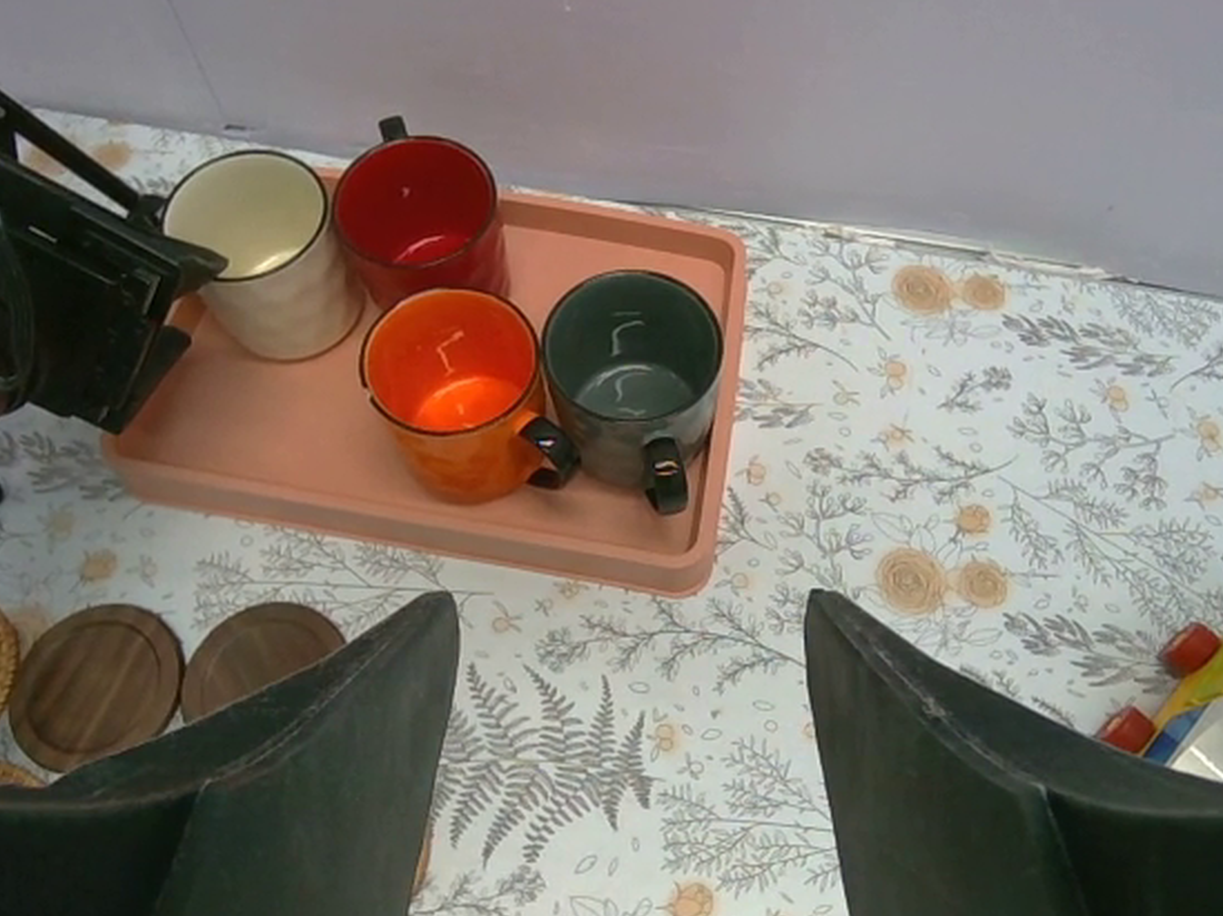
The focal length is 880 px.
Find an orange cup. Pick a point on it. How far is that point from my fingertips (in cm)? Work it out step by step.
Where the fingertips would meet: pixel (629, 610), depth ≈ 14.9 cm
Orange cup: pixel (451, 375), depth ≈ 50.7 cm
Forward = object depth - fingertip depth = 50.7 - 14.9 = 35.8 cm
Right of the fingertips ≈ -10.7 cm
Down from the fingertips ≈ -9.0 cm
Straight-line distance = √(forward² + right² + down²) = √(35.8² + (-10.7)² + (-9.0)²) = 38.4 cm
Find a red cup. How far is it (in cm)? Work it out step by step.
Location: (417, 199)
Opposite edges: (334, 216), (496, 203)
Size in the image = √((496 - 334)² + (216 - 203)²) = 163 px
Physical size ≈ 8.7 cm
Depth = focal length × physical size / size in the image = 880 × 8.7 / 163 = 47.0 cm
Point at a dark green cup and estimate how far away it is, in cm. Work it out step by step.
Location: (629, 337)
Opposite edges: (613, 482), (642, 272)
Size in the image = √((642 - 613)² + (482 - 272)²) = 212 px
Physical size ≈ 11.0 cm
Depth = focal length × physical size / size in the image = 880 × 11.0 / 212 = 45.7 cm
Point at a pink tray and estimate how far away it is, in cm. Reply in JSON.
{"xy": [243, 437], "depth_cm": 50.9}
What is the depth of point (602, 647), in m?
0.478
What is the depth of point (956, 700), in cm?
9.5
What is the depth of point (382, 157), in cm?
48.5
